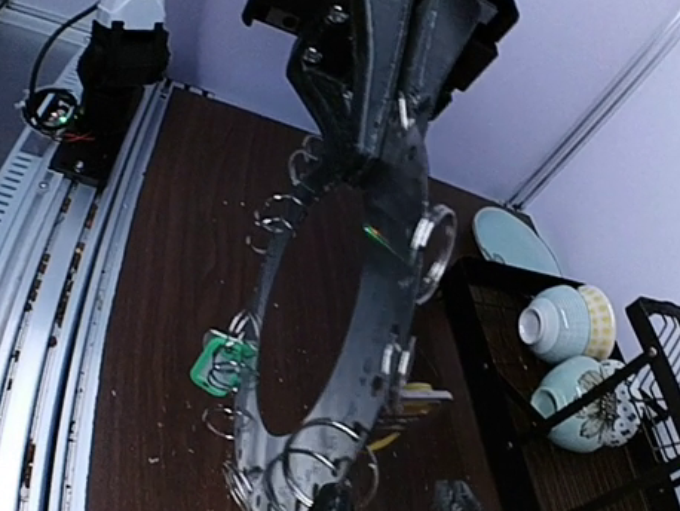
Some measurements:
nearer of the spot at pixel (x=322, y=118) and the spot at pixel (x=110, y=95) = The spot at pixel (x=322, y=118)
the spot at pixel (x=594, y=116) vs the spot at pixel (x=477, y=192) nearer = The spot at pixel (x=594, y=116)
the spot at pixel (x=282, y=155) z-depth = 69 centimeters
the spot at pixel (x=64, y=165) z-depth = 48 centimeters
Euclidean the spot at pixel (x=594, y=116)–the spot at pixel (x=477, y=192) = 28 centimeters
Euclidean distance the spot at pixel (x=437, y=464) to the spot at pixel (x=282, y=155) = 45 centimeters
